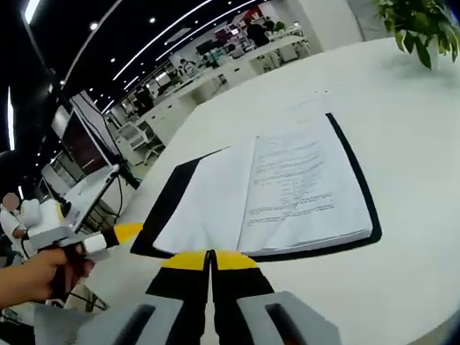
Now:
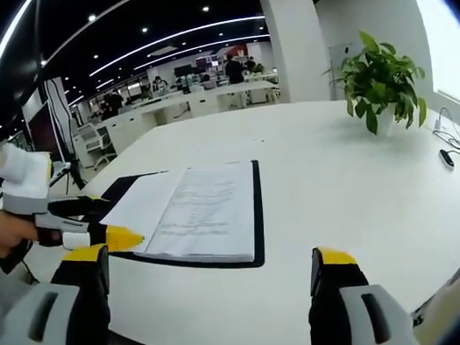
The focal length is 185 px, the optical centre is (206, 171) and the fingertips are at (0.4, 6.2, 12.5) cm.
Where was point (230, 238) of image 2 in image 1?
[341, 211]
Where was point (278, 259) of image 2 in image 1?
[396, 227]
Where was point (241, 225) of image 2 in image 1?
[349, 192]
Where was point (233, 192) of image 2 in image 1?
[322, 153]
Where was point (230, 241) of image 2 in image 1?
[343, 215]
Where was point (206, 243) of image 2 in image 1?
[314, 224]
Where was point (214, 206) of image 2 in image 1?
[307, 174]
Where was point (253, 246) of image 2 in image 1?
[369, 216]
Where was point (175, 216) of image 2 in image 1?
[264, 197]
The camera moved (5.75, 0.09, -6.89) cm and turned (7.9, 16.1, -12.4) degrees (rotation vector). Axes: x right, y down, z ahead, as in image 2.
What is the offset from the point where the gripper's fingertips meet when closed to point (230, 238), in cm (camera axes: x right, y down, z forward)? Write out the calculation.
In image 1: (341, 211)
Lens distortion: too large to triangulate
Depth ~ 27.6 cm
Right of the camera ~ 3.7 cm
Down from the camera ~ 10.6 cm
From the fingertips = (right, down, depth) - fingertips = (3.7, 10.6, 27.6) - (0.4, 6.2, 12.5) = (3.3, 4.4, 15.1) cm
Between the fingers? no
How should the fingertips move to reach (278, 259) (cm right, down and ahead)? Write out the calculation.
In image 1: (396, 227)
Lens distortion: too large to triangulate
Depth ~ 23.2 cm
Right of the camera ~ 10.4 cm
Down from the camera ~ 12.8 cm
From the fingertips = (right, down, depth) - fingertips = (10.4, 12.8, 23.2) - (0.4, 6.2, 12.5) = (10.0, 6.6, 10.7) cm
Between the fingers? no
